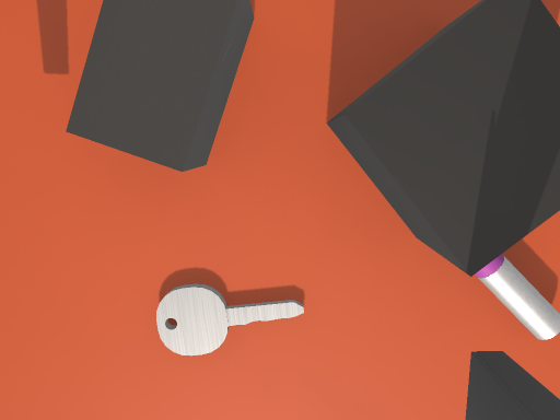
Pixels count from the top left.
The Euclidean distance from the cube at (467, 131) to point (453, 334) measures 8 centimetres.
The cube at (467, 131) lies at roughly 11 centimetres from the camera.
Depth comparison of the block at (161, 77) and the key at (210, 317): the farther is the key.
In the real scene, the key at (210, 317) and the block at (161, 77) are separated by 8 centimetres, point to point.
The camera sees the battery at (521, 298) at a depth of 15 centimetres.
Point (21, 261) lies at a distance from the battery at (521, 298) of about 16 centimetres.
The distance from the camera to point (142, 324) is 17 centimetres.
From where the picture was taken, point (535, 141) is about 11 centimetres away.
